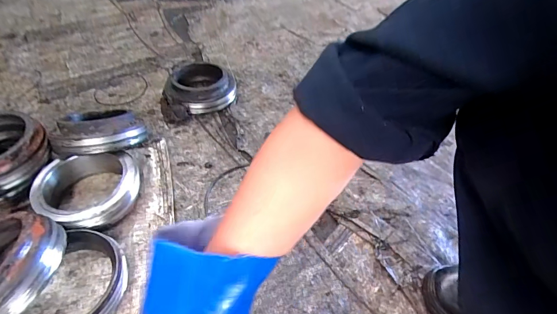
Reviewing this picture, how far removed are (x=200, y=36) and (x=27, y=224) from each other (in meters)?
0.716

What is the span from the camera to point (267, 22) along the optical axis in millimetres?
1107

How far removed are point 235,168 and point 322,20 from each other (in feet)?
2.249

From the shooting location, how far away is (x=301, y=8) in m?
1.184

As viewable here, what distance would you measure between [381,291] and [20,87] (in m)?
0.890

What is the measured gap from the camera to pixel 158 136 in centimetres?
70.2

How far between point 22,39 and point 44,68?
0.210m

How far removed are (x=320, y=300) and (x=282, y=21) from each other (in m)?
0.878

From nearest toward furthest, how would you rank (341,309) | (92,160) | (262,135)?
1. (341,309)
2. (92,160)
3. (262,135)

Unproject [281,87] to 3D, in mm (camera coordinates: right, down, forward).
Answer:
(8, -169, 841)

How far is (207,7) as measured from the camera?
1181 mm

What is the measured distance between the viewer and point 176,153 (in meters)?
0.676

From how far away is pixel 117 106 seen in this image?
777 mm

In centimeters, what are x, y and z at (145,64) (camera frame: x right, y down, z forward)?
(-34.5, -24.1, 90.0)

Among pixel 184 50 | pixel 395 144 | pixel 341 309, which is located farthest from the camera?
pixel 184 50

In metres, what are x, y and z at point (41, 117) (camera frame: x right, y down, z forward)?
(-0.503, -0.085, 0.736)

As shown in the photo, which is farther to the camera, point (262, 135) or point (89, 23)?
point (89, 23)

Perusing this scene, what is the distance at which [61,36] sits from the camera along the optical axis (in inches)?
39.54

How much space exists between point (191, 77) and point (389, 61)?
70.0 cm

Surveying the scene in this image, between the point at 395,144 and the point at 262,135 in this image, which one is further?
the point at 262,135

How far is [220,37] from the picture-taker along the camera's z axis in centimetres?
101.9

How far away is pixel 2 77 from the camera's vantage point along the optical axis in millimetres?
841
